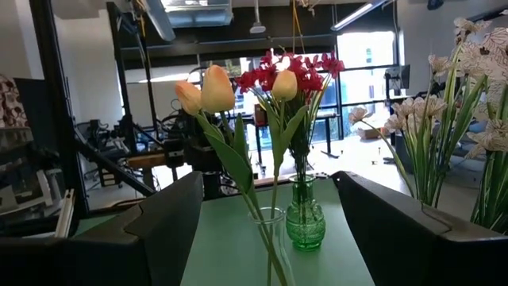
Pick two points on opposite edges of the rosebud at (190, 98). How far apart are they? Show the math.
True span: about 4.5 cm
Edges: (182, 81), (198, 112)
Span in the image = sqrt((198 - 182)^2 + (112 - 81)^2) = 35 px
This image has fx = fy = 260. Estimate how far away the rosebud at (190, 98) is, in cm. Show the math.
Depth = focal length * true span / span in the image = 260 * 4.5 / 35 = 33.4 cm
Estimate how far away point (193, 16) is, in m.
4.171
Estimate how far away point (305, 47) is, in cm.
475.9
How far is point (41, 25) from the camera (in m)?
0.633
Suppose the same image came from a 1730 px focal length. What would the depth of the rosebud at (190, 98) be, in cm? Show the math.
Depth = focal length * true span / span in the image = 1730 * 4.5 / 35 = 222.4 cm
